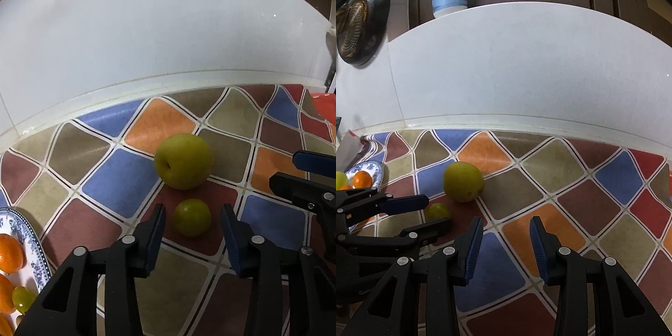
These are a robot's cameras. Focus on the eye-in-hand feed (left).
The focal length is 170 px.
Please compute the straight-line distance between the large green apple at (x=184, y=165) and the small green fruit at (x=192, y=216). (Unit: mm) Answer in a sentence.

The actual distance between the large green apple at (x=184, y=165) and the small green fruit at (x=192, y=216) is close to 39 mm.

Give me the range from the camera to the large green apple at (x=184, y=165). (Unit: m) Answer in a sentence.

The z-distance from the camera to the large green apple at (x=184, y=165) is 0.128 m.

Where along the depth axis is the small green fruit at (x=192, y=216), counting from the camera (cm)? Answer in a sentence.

The small green fruit at (x=192, y=216) lies at roughly 11.5 cm from the camera.

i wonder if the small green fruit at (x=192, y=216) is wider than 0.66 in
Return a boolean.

True

